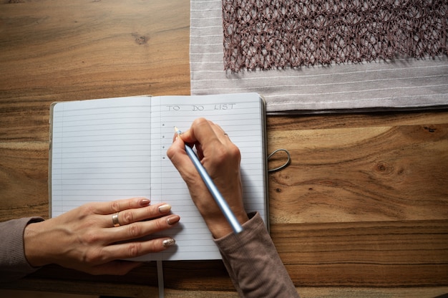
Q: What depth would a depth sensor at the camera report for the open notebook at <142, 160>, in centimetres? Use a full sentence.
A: Seen from the camera, the open notebook at <142, 160> lies at a depth of 48.8 cm.
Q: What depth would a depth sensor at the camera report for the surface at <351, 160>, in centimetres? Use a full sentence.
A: Seen from the camera, the surface at <351, 160> lies at a depth of 49.0 cm.
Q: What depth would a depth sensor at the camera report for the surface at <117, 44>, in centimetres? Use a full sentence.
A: Seen from the camera, the surface at <117, 44> lies at a depth of 52.0 cm.
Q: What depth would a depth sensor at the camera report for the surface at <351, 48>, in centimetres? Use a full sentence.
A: Seen from the camera, the surface at <351, 48> lies at a depth of 50.0 cm.
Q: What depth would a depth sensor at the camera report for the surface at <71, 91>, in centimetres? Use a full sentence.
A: Seen from the camera, the surface at <71, 91> lies at a depth of 52.0 cm.
